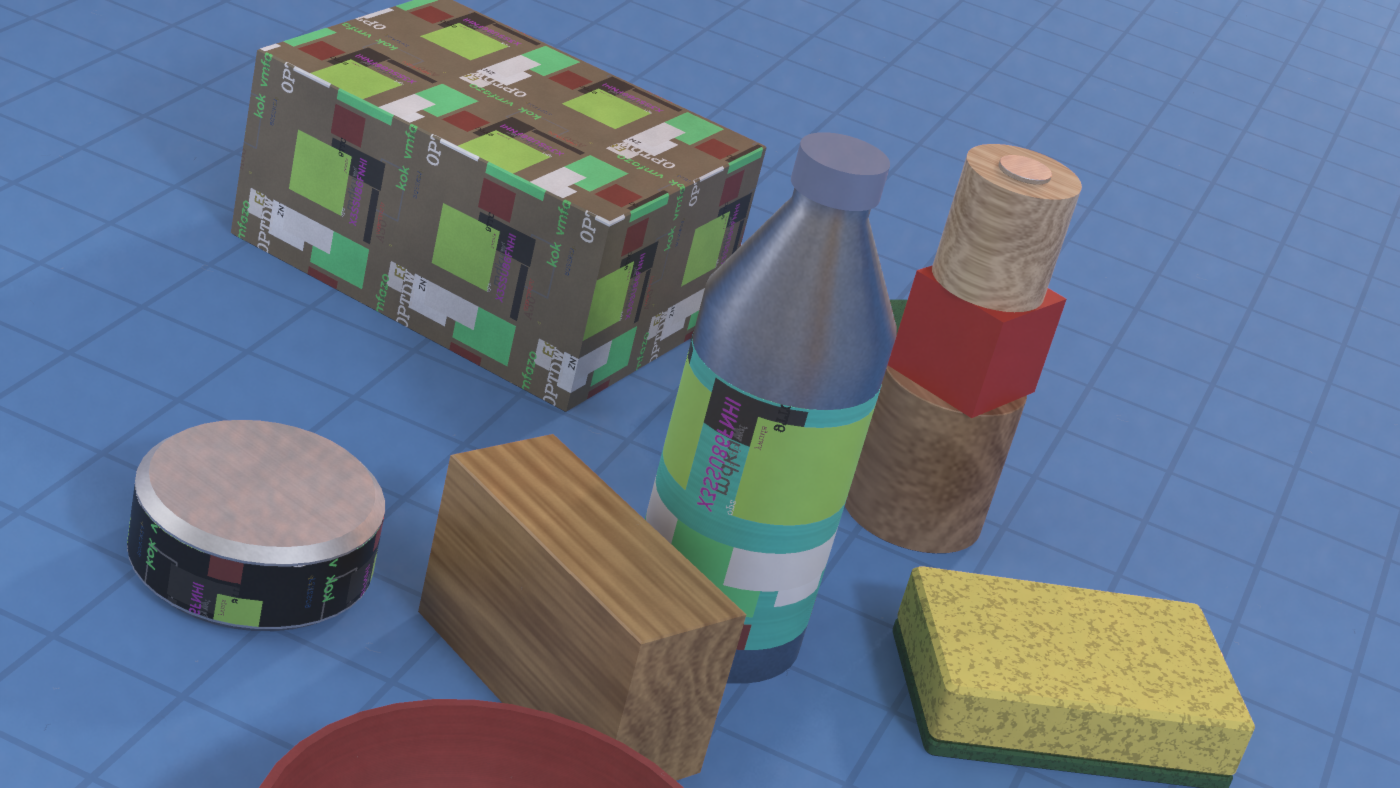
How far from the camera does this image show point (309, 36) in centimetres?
101.1

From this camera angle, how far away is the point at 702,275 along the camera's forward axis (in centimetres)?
102.4

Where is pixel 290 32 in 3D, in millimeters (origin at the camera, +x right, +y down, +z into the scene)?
(-212, -187, 1231)

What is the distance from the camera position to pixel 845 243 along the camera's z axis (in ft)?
2.52

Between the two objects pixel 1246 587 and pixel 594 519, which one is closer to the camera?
pixel 594 519

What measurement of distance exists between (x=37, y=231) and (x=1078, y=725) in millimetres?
480

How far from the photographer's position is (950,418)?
2.972ft

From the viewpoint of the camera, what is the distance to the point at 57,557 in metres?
0.81

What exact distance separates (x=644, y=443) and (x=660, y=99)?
16.8 cm

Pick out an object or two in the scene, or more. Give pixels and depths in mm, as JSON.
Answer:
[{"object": "coin", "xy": [1025, 169], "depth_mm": 881}, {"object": "box", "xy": [491, 193], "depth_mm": 949}]

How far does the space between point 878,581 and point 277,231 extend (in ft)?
1.00

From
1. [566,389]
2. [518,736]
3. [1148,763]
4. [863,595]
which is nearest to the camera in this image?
[518,736]

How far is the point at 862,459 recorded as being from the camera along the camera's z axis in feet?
3.08

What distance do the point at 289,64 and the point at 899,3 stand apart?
1.934ft

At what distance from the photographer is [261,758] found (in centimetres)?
74.5

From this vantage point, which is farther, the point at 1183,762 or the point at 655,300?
the point at 655,300

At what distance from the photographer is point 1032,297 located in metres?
0.89

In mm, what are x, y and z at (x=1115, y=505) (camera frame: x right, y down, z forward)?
(176, 47, 1004)
